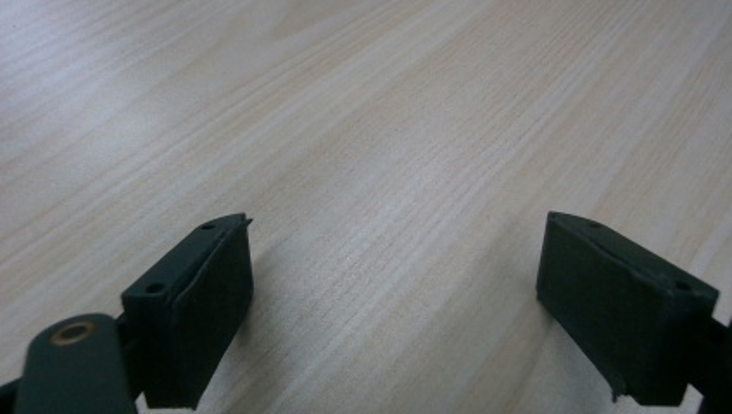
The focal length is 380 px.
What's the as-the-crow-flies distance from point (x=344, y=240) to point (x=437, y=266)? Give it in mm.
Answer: It comes to 28 mm.
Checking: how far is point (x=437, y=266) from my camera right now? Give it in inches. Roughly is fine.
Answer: Somewhere near 4 in.
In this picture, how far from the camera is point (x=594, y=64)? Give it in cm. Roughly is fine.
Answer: The depth is 15 cm.
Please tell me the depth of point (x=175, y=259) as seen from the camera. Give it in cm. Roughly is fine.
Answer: Point (x=175, y=259) sits about 7 cm away.
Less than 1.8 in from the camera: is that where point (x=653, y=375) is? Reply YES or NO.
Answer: NO
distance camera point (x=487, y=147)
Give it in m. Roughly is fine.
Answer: 0.13 m, roughly.
